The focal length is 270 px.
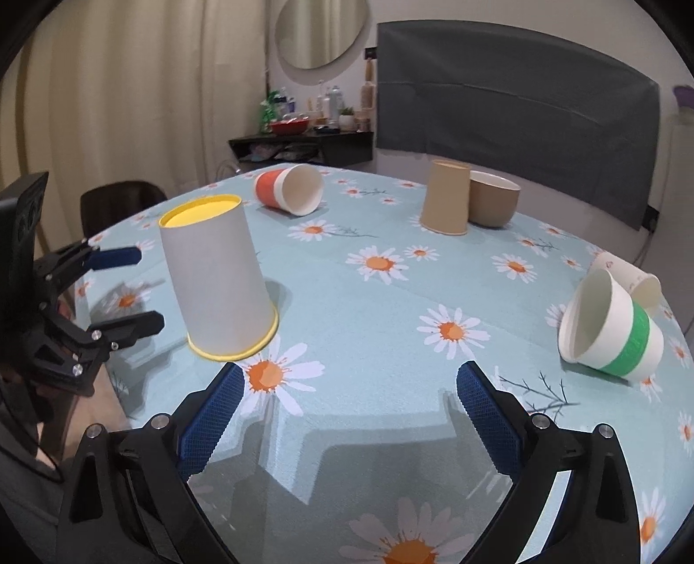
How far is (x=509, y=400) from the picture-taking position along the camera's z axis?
7.6cm

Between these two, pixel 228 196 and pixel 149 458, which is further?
pixel 228 196

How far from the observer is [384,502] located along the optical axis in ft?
0.31

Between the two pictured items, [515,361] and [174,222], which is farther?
[515,361]

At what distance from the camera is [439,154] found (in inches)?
36.67

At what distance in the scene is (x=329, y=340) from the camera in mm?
180

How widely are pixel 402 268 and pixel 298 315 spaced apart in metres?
0.11

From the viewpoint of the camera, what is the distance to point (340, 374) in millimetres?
157

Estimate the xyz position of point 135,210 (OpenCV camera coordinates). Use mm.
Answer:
(-586, -203, 566)

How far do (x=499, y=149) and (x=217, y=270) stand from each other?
100.1 cm

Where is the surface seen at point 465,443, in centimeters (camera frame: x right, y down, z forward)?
(6.4, 8.6, 11.6)

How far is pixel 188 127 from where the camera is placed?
3.155 feet

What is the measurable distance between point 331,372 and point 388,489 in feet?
0.26

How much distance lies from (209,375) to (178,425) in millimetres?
95

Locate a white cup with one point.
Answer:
(630, 273)

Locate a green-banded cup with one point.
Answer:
[612, 325]

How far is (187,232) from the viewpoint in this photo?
0.12 metres

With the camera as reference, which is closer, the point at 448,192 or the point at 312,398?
the point at 312,398

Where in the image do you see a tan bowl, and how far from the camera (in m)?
(495, 199), 0.316 m

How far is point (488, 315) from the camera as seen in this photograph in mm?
201
